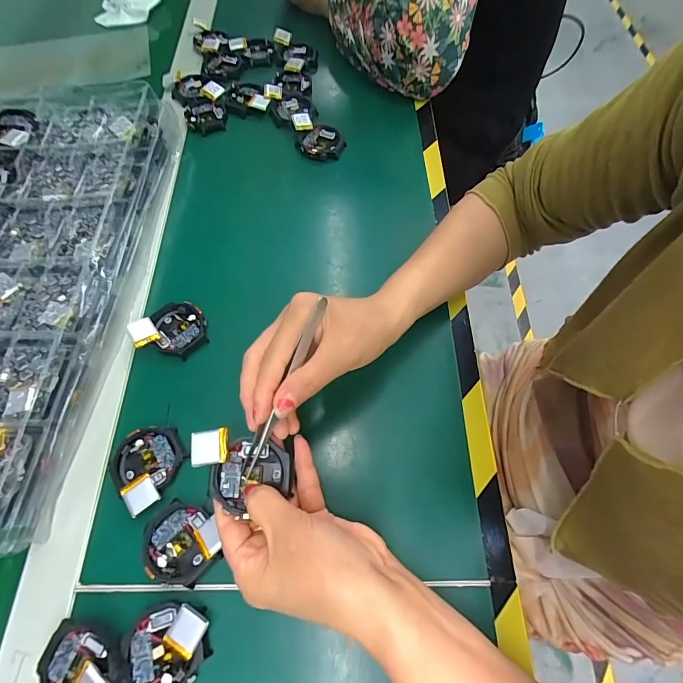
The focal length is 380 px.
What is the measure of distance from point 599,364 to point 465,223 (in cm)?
15.3

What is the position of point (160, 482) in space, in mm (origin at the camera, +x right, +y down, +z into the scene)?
(-134, 105, 285)

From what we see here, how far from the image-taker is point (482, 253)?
33.1cm

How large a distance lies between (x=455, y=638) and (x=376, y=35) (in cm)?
56.6

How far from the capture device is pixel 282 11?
58.9 centimetres

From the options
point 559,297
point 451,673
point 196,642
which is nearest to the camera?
point 451,673

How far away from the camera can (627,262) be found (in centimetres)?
29.3

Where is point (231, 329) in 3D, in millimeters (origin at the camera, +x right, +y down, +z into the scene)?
(-101, -11, 355)

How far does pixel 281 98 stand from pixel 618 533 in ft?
1.78

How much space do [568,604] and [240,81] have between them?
69.5 centimetres

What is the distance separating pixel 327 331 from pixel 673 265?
0.657ft

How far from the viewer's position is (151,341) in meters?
0.33

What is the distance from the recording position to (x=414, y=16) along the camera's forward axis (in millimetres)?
413

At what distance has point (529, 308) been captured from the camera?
124.1 centimetres

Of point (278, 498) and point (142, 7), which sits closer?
point (278, 498)

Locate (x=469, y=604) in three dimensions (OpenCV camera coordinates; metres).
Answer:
(0.086, 0.176, 0.258)

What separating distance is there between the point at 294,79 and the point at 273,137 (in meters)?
0.10

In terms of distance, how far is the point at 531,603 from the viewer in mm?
380

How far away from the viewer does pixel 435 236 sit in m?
0.34

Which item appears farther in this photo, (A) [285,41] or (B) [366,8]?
(A) [285,41]

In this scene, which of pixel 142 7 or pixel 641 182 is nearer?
pixel 641 182

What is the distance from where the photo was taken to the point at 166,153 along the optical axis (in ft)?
1.39

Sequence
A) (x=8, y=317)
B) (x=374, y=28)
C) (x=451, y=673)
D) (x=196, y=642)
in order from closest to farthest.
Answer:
(x=451, y=673)
(x=196, y=642)
(x=8, y=317)
(x=374, y=28)
